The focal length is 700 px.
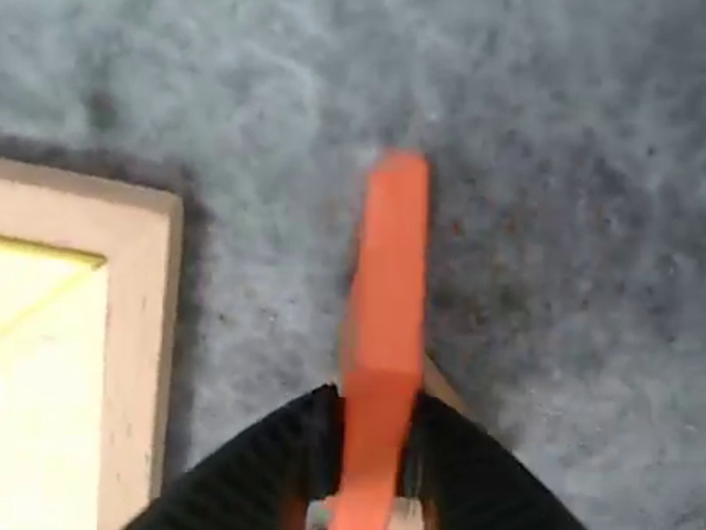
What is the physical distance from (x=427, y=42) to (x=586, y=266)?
0.046 metres

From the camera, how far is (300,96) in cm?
11.3

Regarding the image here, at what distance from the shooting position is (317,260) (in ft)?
0.403

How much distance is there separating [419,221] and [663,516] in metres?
0.081

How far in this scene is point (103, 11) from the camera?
0.111 meters

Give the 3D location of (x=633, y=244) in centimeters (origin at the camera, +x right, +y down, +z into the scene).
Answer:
(4.7, -0.3, 11.6)

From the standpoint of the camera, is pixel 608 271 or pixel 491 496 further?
pixel 608 271

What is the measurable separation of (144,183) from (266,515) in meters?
0.058

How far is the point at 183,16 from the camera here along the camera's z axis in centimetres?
11.0

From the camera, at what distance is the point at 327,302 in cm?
12.6

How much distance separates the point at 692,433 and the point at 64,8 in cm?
12.9

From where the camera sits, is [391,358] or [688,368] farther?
[688,368]

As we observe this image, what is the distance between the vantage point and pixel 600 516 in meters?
0.137

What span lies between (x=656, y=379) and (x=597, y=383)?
0.035 feet

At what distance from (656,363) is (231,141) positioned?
8.4 centimetres

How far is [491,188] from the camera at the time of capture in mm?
115

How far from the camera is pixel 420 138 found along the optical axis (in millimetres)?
113

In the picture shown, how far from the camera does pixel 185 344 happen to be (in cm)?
13.1

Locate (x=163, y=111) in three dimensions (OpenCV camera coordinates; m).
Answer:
(-0.030, -0.024, 0.116)

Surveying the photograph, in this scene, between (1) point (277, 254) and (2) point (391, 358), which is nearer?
(2) point (391, 358)

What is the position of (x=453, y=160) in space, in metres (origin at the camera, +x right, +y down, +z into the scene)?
(0.016, -0.017, 0.114)
